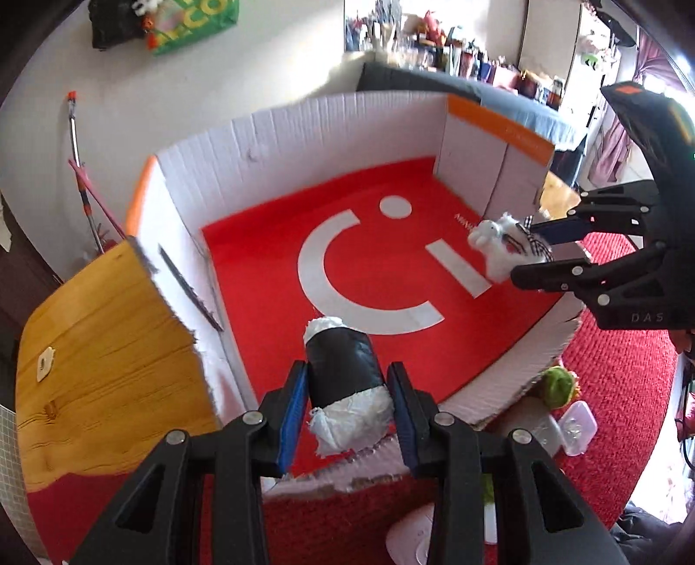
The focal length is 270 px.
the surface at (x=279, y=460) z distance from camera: 2.6 in
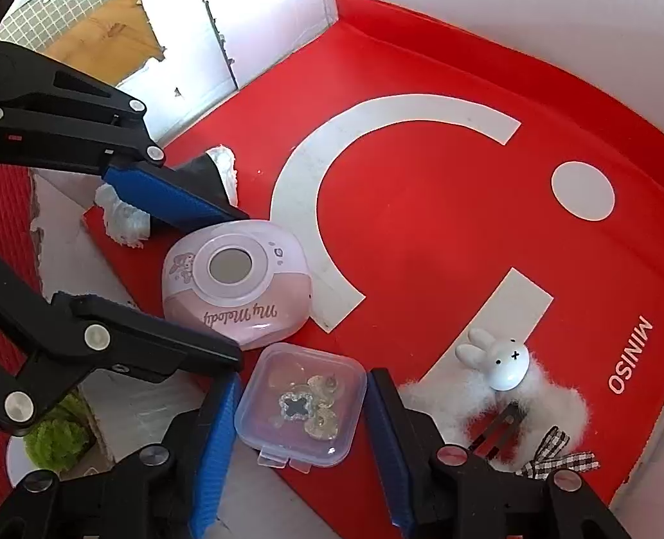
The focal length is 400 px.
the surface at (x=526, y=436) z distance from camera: 4.1 in
